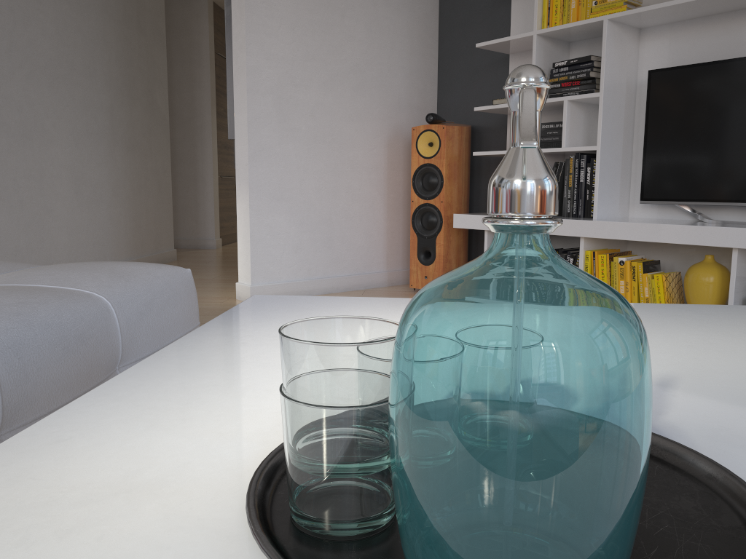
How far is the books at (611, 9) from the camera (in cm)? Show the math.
Edges: (590, 14), (640, 5)
Physical size ≈ 24.7 cm
Apparent size = √((640 - 590)² + (14 - 5)²) = 51 px
Focal length ≈ 650 px
Distance from the camera = focal length · physical size / apparent size = 650 · 24.7 / 51 = 314.8 cm
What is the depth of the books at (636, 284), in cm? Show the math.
Edges: (639, 260), (634, 302)
Physical size ≈ 20.2 cm
Apparent size = √((639 - 634)² + (302 - 260)²) = 42 px
Distance from the camera = focal length · physical size / apparent size = 650 · 20.2 / 42 = 312.6 cm
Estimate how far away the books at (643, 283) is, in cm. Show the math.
Edges: (647, 260), (647, 302)
Physical size ≈ 19.5 cm
Apparent size = 302 - 260 = 42 px
Distance from the camera = focal length · physical size / apparent size = 650 · 19.5 / 42 = 301.8 cm
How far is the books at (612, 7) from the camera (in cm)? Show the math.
Edges: (589, 14), (641, 5)
Physical size ≈ 25.2 cm
Apparent size = √((641 - 589)² + (14 - 5)²) = 53 px
Distance from the camera = focal length · physical size / apparent size = 650 · 25.2 / 53 = 309.1 cm
